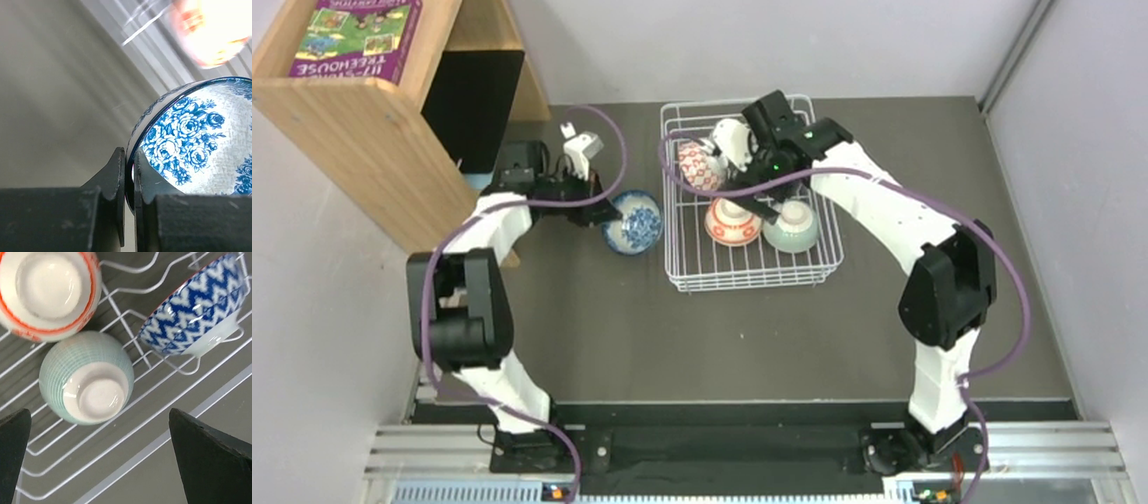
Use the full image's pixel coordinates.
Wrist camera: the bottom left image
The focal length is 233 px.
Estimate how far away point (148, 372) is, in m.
0.32
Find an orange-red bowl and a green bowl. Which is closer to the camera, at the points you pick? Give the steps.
Orange-red bowl: at (37, 283), depth ≈ 16.6 cm
Green bowl: at (87, 378), depth ≈ 22.4 cm
Depths: 16.6 < 22.4
Closer to the camera: orange-red bowl
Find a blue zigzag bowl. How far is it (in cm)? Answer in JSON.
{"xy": [194, 304], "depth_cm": 18.7}
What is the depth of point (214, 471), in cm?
8.7
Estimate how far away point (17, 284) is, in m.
0.16
